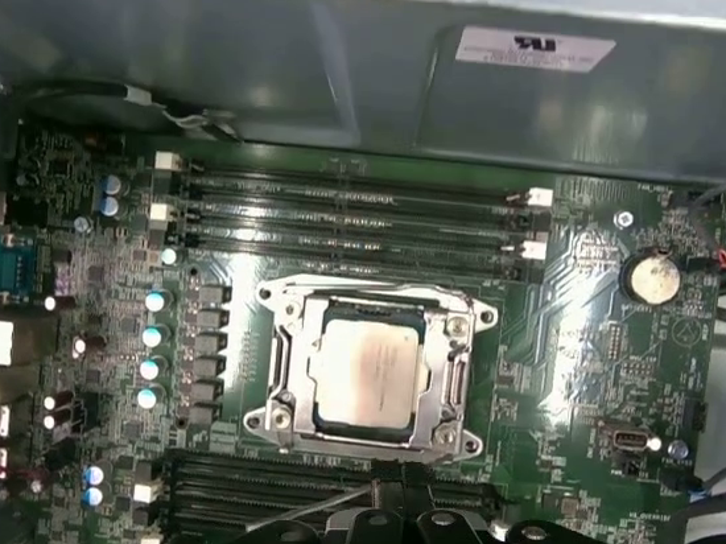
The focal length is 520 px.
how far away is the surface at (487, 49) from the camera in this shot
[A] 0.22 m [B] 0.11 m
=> [B] 0.11 m
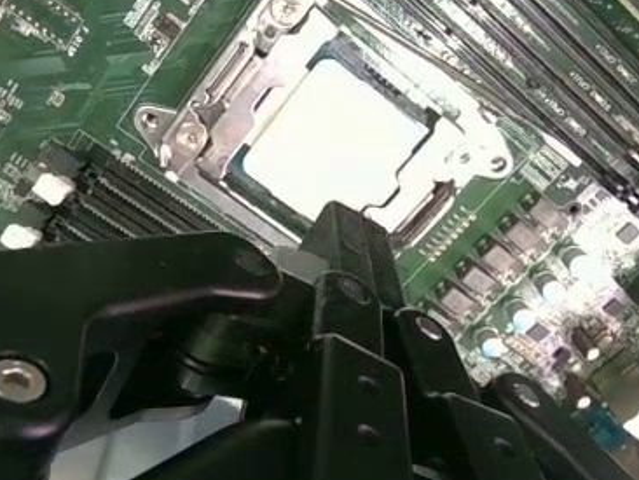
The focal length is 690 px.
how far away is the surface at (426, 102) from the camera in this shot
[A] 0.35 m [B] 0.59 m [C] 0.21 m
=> [C] 0.21 m
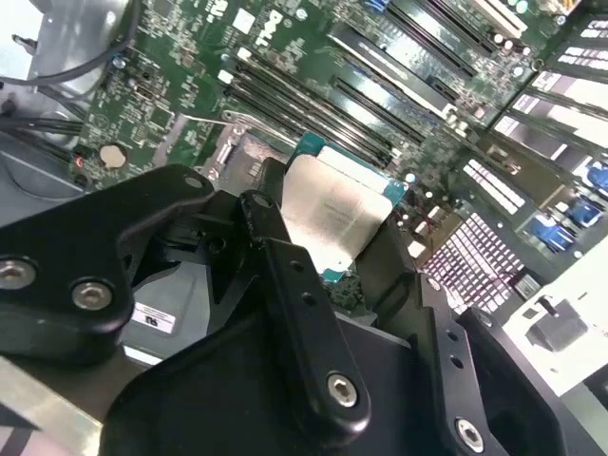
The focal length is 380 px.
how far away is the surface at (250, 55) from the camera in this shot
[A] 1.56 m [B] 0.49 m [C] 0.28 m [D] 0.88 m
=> [C] 0.28 m
